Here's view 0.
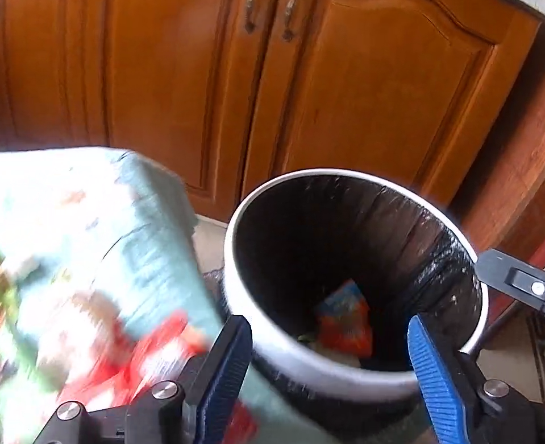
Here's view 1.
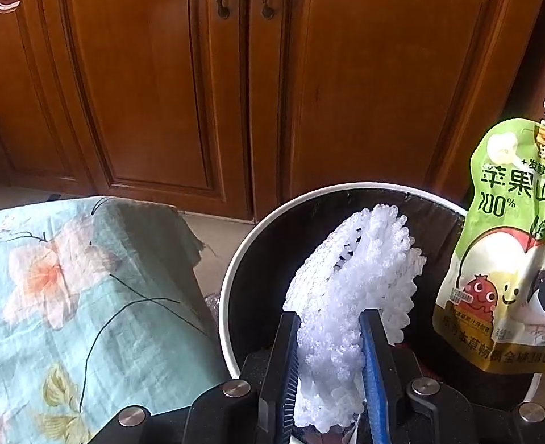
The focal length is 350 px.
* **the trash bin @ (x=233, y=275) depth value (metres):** 0.205
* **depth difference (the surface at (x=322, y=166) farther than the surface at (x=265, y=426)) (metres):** 0.615
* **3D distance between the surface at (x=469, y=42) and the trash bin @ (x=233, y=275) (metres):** 0.502
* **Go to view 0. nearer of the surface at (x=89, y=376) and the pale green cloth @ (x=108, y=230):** surface at (x=89, y=376)
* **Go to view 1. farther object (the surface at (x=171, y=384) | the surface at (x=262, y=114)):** surface at (x=262, y=114)
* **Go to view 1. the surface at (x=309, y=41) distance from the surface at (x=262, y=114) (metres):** 0.166
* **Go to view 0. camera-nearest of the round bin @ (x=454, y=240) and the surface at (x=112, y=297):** surface at (x=112, y=297)
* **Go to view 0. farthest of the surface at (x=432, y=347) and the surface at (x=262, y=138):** surface at (x=262, y=138)
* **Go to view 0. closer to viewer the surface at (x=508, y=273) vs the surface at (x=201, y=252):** surface at (x=508, y=273)
